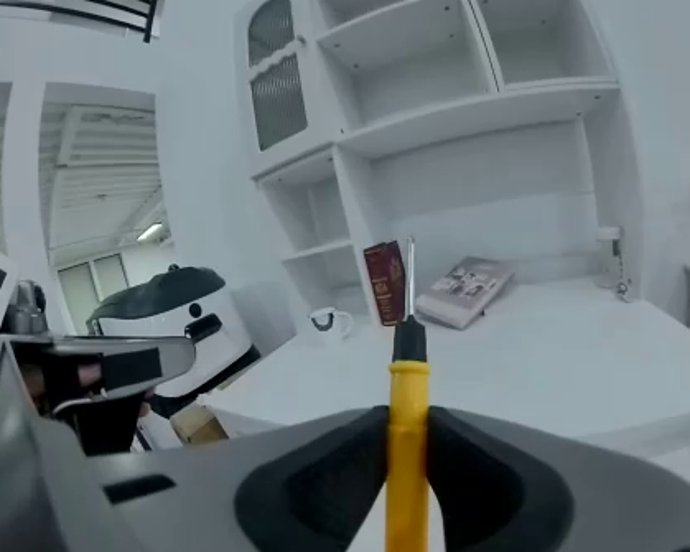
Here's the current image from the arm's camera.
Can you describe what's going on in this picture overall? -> A gripper is holding a yellow-handled tool upright in front of a white desk with built-in shelves. A few items sit on the desk, while the shelves above look mostly empty. To the left is a white and dark appliance, with an opening behind it that shows another part of the building.
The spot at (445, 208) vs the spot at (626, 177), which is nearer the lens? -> spot at (626, 177)
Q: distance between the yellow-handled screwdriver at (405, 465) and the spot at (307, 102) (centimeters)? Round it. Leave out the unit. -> 76
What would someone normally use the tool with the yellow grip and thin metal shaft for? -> Turning screws
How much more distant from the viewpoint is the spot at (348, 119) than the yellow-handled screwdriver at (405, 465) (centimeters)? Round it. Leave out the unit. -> 60
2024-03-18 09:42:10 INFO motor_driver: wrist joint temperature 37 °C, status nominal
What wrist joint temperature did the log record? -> 37 °C
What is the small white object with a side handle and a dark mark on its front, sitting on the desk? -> A mug
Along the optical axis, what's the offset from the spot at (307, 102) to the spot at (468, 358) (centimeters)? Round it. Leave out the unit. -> -19
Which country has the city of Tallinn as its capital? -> Tallinn is the capital of Estonia.
